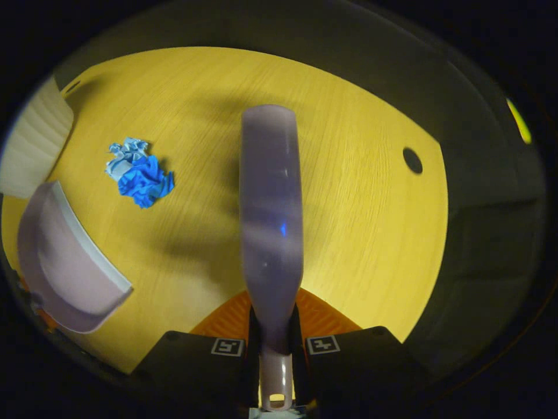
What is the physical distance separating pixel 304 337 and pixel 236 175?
0.163 metres

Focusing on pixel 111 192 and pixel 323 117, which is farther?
pixel 323 117

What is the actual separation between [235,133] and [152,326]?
0.268 meters

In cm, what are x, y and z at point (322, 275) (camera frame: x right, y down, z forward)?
(4.8, 8.0, 18.5)

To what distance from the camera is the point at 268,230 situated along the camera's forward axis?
81 millimetres

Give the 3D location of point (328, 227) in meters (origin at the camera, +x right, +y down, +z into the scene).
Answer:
(0.053, 0.021, 0.193)

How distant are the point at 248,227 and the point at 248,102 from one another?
7.76 inches

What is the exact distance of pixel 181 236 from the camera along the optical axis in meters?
0.158

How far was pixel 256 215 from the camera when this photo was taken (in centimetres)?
8.2

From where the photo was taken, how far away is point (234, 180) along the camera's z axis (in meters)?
0.177

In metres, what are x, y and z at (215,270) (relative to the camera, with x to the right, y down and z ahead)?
(-0.060, 0.066, 0.162)

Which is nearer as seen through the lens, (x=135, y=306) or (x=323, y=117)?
(x=135, y=306)

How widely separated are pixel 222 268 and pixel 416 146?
1.261 ft

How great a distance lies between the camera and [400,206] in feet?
0.732

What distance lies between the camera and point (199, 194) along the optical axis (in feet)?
0.542

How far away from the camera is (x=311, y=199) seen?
0.629 feet

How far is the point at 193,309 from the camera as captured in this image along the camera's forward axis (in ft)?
0.493

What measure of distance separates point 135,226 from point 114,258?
0.178ft

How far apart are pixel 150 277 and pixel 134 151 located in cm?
14.8

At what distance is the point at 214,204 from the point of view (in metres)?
0.168
